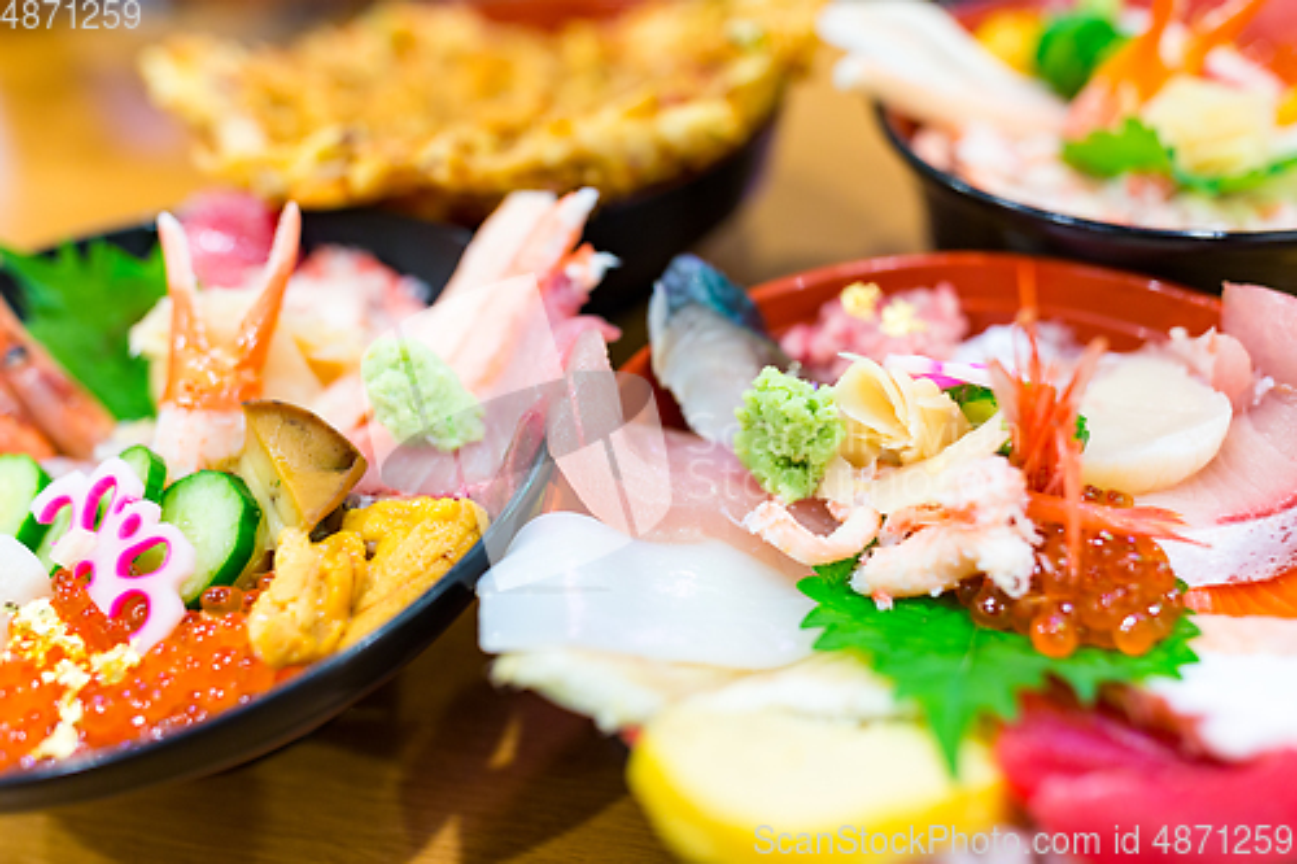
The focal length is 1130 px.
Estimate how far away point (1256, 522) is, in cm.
21.7
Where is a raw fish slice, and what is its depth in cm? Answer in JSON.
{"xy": [639, 598], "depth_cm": 21.3}
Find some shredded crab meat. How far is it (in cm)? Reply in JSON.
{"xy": [958, 538], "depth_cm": 20.5}
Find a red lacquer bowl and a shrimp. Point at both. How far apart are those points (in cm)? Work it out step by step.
Red lacquer bowl: at (987, 299), depth: about 28.9 cm
Shrimp: at (208, 364), depth: about 26.6 cm
Offset across the image: about 19.0 cm
Depth offset = 28.9 - 26.6 = 2.3 cm
Total distance = sqrt(offset across the image^2 + depth offset^2) = sqrt(19.0^2 + 2.3^2) = 19.1 cm
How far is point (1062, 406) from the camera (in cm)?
20.8
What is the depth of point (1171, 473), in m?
0.227
